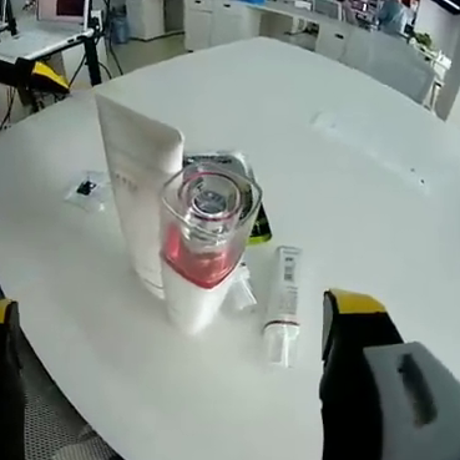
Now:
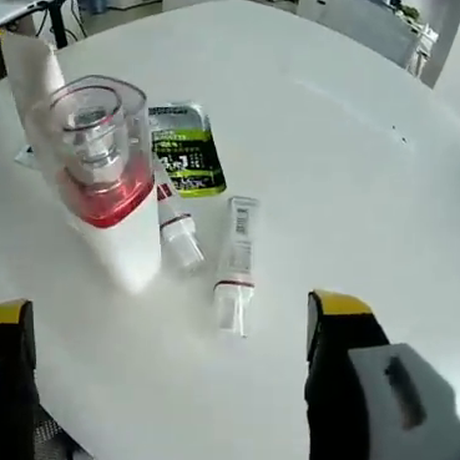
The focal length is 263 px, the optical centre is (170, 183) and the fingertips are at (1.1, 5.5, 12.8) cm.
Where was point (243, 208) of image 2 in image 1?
[290, 257]
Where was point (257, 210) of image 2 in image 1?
[301, 257]
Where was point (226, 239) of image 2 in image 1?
[275, 285]
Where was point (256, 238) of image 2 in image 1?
[301, 283]
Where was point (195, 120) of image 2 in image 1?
[239, 169]
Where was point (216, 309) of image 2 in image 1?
[266, 346]
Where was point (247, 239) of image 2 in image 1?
[294, 285]
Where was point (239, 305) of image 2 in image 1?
[285, 341]
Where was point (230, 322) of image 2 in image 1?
[278, 356]
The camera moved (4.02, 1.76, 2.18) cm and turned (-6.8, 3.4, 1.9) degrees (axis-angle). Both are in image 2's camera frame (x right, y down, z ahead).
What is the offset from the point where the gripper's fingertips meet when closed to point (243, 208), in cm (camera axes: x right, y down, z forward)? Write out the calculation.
In image 1: (290, 257)
Lens distortion: too large to triangulate
Estimated depth ≈ 21.4 cm
Right of the camera ≈ 6.1 cm
Down from the camera ≈ 2.1 cm
Offset = (right, down, depth) − fingertips = (6.1, 2.1, 21.4) − (1.1, 5.5, 12.8) = (5.0, -3.4, 8.6) cm
If I closed now, would that point be between the fingertips? no
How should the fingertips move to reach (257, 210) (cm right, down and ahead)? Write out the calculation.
In image 1: (301, 257)
Lens distortion: too large to triangulate
Estimated depth ≈ 21.5 cm
Right of the camera ≈ 7.4 cm
Down from the camera ≈ 2.3 cm
Offset = (right, down, depth) − fingertips = (7.4, 2.3, 21.5) − (1.1, 5.5, 12.8) = (6.3, -3.2, 8.7) cm
If I closed now, would that point be between the fingertips? no
